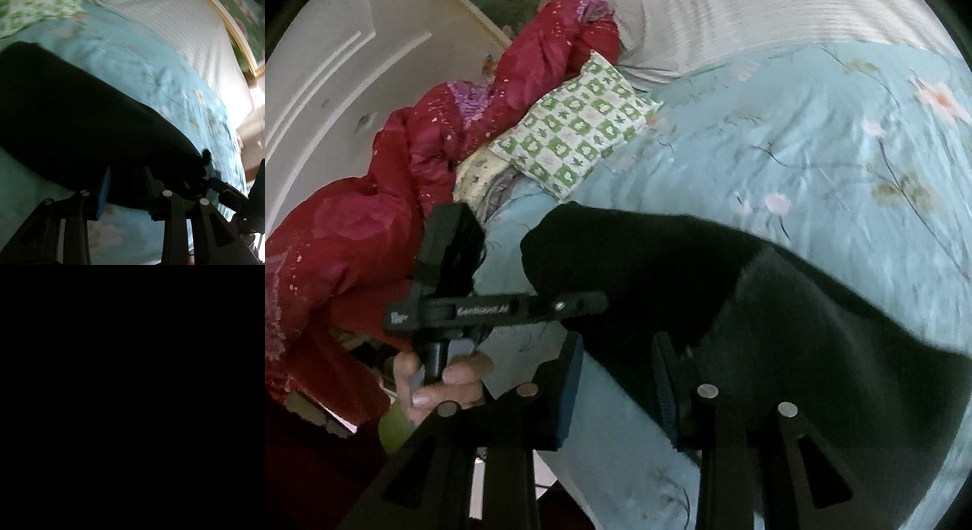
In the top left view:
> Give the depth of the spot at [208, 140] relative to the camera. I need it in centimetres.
Roughly 39.8 centimetres.
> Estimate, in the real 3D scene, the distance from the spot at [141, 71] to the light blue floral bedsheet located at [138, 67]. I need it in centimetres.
About 1.4 centimetres, straight-line.
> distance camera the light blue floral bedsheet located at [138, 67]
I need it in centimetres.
The depth is 29.6 centimetres.
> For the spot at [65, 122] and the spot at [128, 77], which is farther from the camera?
It's the spot at [128, 77].
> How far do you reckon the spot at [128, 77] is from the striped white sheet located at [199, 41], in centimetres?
About 46.9 centimetres apart.
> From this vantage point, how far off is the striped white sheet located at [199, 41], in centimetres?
That's 40.3 centimetres.
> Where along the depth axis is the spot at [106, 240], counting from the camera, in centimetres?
Roughly 10.3 centimetres from the viewpoint.
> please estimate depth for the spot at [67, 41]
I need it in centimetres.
Its depth is about 19.0 centimetres.
